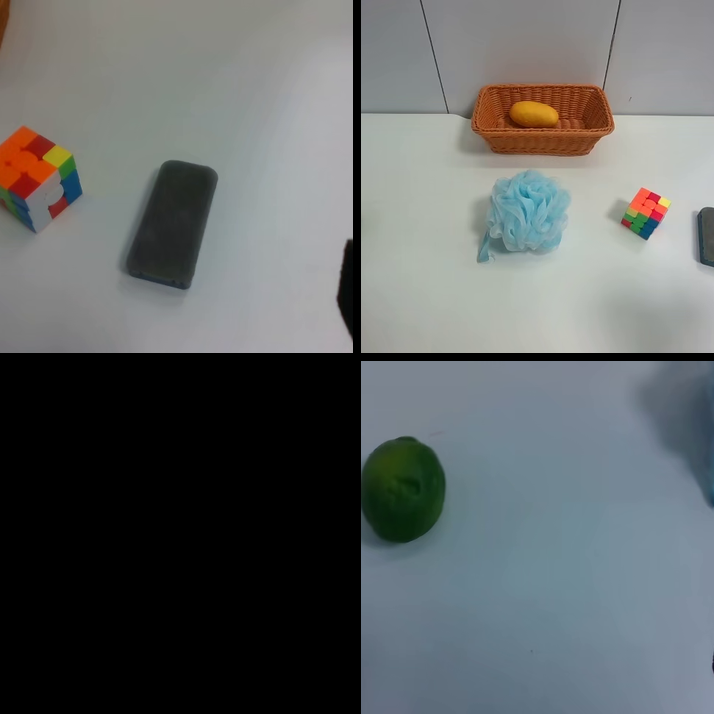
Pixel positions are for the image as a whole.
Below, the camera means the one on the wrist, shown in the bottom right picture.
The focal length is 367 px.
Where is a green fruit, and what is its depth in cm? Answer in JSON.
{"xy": [402, 491], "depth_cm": 35.5}
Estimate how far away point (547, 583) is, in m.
0.36
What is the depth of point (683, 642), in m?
0.33
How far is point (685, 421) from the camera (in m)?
0.47
